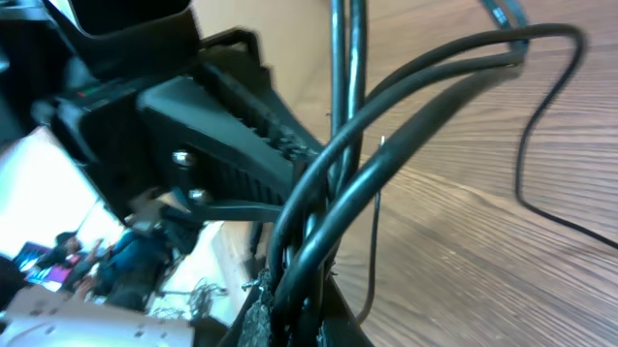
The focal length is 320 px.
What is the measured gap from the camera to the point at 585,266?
0.920 ft

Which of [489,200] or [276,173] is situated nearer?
[276,173]

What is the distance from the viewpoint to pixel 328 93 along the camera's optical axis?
855 millimetres

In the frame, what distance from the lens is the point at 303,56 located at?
988mm

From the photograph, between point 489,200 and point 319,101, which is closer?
point 489,200

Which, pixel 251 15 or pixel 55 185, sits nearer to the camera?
pixel 251 15

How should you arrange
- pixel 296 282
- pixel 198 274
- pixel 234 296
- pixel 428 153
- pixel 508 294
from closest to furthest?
pixel 296 282 → pixel 508 294 → pixel 428 153 → pixel 234 296 → pixel 198 274

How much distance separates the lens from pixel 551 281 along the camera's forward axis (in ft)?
0.960

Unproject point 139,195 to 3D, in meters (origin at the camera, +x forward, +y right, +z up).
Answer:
(0.137, -0.074, -0.010)

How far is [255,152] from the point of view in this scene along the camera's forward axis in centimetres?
10.7

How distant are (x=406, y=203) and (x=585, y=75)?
0.259m

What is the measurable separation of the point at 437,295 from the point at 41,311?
428 mm

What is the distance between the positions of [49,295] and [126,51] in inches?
13.88

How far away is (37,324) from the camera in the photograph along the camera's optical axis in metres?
0.316

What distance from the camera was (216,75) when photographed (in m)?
0.127

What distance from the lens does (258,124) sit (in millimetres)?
122

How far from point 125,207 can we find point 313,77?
3.032ft

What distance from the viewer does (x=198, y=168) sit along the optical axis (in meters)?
0.129

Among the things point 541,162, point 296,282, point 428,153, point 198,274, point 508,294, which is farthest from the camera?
point 198,274

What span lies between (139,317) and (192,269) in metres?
3.003

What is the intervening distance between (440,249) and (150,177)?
357 mm

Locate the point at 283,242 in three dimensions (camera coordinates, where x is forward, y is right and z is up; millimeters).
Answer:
(81, -6, -18)

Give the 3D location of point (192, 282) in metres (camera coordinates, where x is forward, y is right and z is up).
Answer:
(2.971, -1.103, -1.035)
